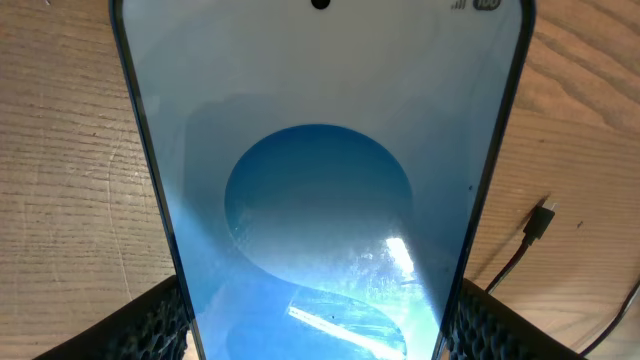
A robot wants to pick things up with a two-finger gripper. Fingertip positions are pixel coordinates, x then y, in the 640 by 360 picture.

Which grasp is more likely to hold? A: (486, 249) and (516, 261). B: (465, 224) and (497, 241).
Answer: A

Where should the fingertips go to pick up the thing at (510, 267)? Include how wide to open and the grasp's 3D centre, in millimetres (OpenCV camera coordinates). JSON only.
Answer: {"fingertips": [[475, 284], [554, 197]], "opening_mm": 86, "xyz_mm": [143, 46, 241]}

